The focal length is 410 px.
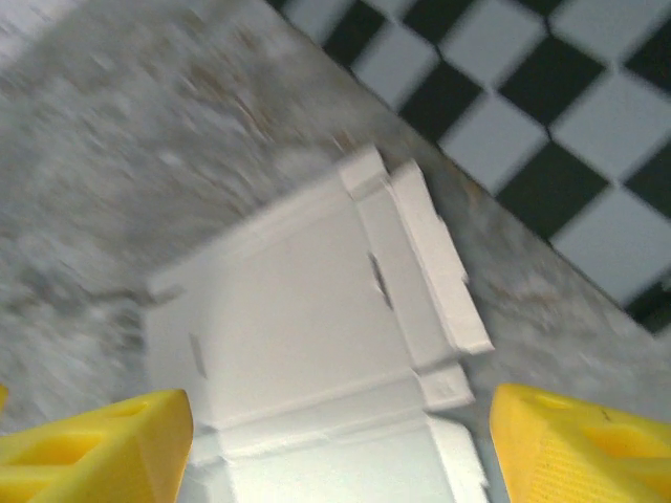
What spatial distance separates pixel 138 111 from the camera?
438mm

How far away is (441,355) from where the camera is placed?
0.27m

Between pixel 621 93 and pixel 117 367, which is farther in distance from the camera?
pixel 117 367

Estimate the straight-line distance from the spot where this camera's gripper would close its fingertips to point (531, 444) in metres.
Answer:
0.04

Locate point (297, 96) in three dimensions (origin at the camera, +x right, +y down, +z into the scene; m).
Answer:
(-0.033, -0.127, 0.334)

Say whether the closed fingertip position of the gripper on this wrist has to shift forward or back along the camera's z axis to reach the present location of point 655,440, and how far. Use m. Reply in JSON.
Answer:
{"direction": "back", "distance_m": 0.027}

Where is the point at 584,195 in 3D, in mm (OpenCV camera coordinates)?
(120, -27, 197)

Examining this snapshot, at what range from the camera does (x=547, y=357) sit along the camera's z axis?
236 millimetres

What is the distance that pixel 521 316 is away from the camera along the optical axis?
0.802 ft

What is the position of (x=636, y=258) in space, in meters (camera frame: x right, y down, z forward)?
(0.137, 0.003, 0.185)

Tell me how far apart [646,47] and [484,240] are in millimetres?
122

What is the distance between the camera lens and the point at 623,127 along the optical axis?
0.19 metres

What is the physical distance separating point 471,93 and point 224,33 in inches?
10.39

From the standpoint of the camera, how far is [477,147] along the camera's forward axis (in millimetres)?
223

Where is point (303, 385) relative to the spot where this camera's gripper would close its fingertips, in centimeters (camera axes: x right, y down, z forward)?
(-2.7, 6.8, 22.5)

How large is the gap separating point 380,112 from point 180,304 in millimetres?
253

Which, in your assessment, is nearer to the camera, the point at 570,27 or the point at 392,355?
the point at 570,27

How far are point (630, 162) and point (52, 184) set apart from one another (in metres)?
0.60

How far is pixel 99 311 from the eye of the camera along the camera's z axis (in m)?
0.46

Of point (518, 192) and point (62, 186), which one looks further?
point (62, 186)

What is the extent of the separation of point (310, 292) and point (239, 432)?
140mm

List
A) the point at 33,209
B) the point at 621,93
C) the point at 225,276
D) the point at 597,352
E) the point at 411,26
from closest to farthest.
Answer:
the point at 621,93 < the point at 597,352 < the point at 411,26 < the point at 225,276 < the point at 33,209

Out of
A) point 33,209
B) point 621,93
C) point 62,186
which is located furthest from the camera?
point 33,209

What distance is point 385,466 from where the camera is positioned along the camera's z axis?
11.08 inches

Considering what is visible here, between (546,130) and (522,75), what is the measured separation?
33mm

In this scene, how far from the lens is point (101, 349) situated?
450 mm

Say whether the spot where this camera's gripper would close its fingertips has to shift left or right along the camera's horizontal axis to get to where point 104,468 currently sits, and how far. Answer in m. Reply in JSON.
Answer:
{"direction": "left", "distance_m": 0.037}
